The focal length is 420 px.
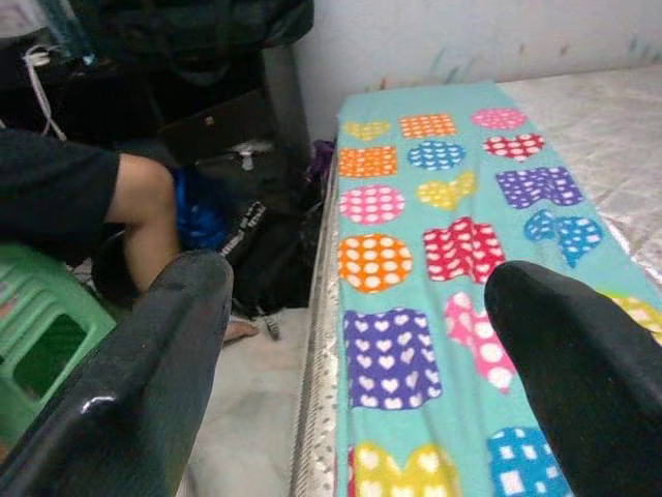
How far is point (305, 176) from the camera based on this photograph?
48.07 inches

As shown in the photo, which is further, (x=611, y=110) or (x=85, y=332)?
(x=611, y=110)

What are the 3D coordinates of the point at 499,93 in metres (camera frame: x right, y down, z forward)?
(0.476, -0.447, 1.204)

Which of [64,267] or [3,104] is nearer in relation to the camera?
[64,267]

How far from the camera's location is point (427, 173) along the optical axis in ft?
2.95

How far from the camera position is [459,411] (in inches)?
17.87

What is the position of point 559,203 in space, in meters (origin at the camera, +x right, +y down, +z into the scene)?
(0.406, -0.081, 0.753)

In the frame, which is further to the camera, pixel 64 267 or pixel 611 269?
pixel 64 267

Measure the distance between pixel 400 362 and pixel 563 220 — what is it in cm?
41.1

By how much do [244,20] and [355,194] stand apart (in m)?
0.44

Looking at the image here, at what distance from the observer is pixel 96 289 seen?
963 millimetres

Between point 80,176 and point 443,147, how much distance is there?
758mm

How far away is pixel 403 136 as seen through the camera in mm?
1066

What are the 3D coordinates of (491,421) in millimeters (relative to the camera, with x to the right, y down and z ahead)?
(166, 183, 440)

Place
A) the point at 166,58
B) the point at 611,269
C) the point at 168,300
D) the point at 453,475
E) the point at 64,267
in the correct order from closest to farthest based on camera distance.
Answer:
the point at 168,300 → the point at 453,475 → the point at 611,269 → the point at 64,267 → the point at 166,58

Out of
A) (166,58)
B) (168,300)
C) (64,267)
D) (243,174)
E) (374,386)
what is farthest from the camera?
(243,174)

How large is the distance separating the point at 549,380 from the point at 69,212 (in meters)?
0.83

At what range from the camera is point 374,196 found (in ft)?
2.80

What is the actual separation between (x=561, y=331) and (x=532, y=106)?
49.30 inches

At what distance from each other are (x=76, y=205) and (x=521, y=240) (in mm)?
767

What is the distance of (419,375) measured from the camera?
498 millimetres

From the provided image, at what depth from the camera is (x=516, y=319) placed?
91mm

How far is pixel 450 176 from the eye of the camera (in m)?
0.88
